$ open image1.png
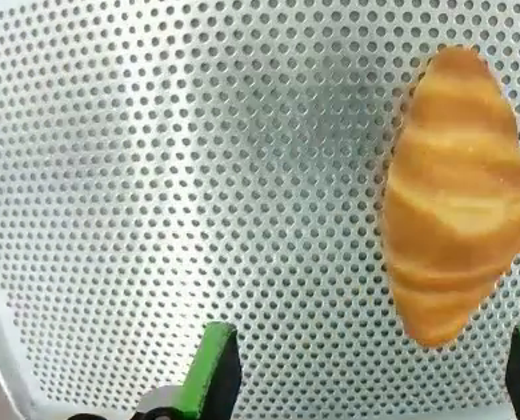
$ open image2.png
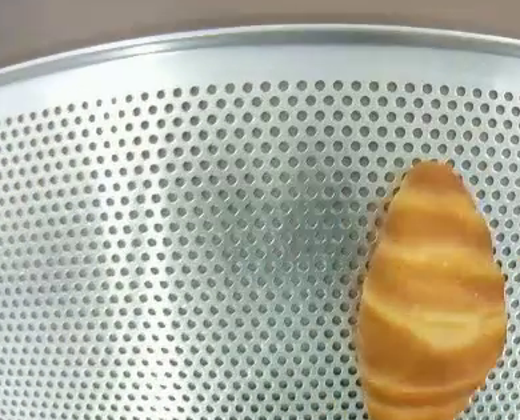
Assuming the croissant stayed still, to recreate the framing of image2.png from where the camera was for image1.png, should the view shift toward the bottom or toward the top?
toward the top

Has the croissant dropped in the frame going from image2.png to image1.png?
no

